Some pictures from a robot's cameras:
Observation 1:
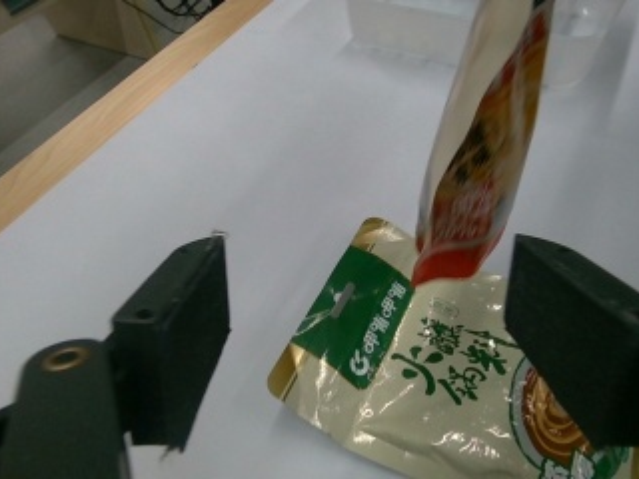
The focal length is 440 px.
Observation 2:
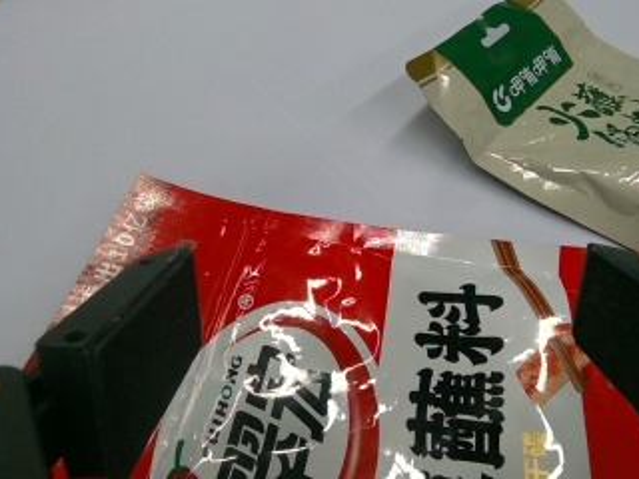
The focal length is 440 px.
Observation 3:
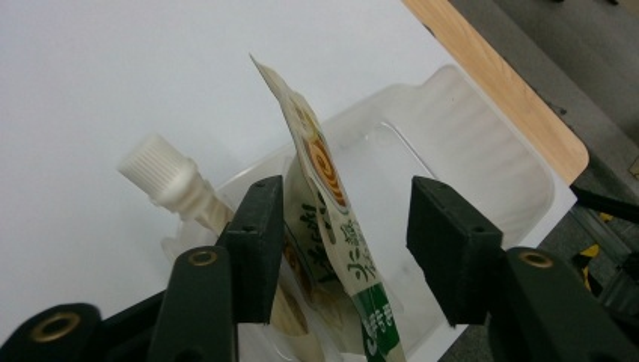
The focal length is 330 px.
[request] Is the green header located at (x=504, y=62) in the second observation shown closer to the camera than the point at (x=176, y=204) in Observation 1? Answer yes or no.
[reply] yes
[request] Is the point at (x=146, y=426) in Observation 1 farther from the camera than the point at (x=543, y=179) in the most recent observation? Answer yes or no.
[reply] no
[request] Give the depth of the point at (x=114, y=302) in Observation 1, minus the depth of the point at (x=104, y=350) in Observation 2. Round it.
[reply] 22 centimetres
